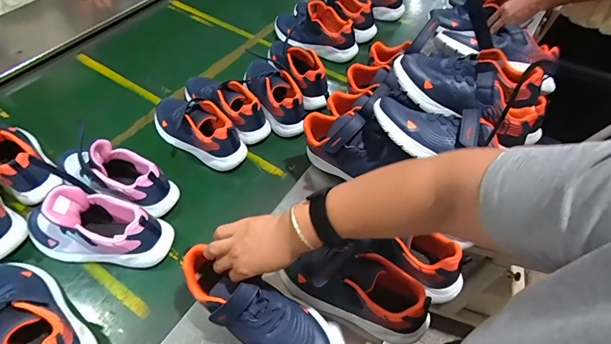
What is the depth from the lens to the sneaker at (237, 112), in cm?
81.4
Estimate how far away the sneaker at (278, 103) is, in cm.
83.7
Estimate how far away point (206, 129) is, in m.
0.716
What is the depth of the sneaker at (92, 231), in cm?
59.3
